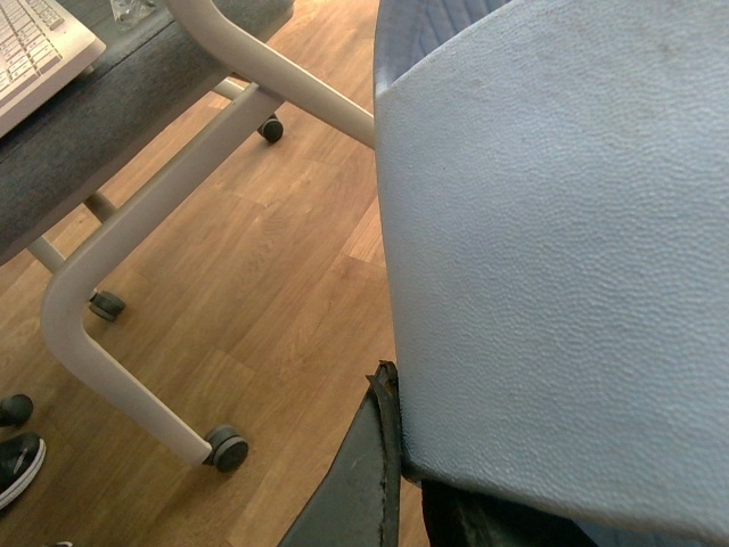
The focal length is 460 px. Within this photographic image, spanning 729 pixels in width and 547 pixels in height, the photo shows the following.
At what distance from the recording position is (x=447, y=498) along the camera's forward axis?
0.065 meters

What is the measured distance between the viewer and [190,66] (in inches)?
14.92

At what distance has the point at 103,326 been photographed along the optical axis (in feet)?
3.003

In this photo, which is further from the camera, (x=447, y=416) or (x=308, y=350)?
(x=308, y=350)

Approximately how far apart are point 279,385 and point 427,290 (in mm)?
674

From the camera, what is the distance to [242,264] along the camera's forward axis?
883 millimetres

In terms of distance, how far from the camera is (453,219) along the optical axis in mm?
68

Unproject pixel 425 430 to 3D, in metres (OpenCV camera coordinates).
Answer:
(0.009, 0.023, 0.070)

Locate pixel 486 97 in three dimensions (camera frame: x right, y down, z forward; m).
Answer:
(0.018, -0.026, 0.066)

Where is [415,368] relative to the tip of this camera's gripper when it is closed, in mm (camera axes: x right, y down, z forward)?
(0, -6, -24)

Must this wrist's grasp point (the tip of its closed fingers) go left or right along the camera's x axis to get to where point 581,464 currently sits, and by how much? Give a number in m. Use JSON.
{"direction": "right", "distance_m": 0.018}

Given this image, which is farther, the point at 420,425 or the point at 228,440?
the point at 228,440

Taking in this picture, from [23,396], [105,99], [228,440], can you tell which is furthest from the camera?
[23,396]

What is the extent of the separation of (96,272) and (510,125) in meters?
0.438

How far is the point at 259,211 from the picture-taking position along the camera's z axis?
95.4 cm

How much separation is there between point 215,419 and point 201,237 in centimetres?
42.1

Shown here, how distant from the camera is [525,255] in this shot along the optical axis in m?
0.061

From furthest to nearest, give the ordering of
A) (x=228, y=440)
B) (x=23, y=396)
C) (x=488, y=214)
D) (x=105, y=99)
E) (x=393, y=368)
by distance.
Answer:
(x=23, y=396), (x=228, y=440), (x=105, y=99), (x=393, y=368), (x=488, y=214)

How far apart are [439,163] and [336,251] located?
0.754 meters

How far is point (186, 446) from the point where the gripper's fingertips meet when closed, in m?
0.598

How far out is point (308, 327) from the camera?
75.1 cm

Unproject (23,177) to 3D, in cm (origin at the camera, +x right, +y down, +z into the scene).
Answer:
(-26.0, -7.8, 34.3)

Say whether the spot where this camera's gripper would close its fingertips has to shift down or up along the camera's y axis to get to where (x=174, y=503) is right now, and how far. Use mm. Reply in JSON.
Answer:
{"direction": "down", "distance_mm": 307}

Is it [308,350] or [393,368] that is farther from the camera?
[308,350]

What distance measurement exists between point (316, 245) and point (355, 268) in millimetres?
105

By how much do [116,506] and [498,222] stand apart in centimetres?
82.4

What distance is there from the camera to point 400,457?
6.8 centimetres
